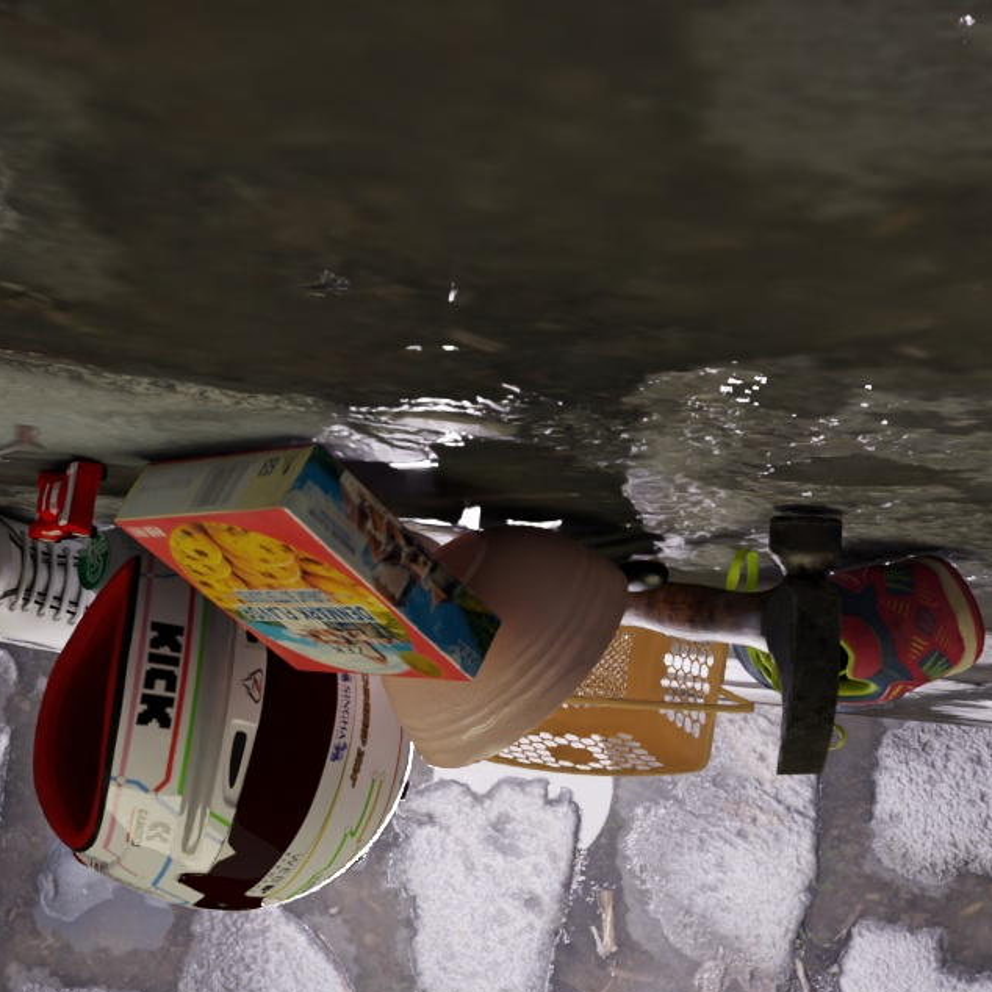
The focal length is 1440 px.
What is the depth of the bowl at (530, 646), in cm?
78.7
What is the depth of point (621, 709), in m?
0.966
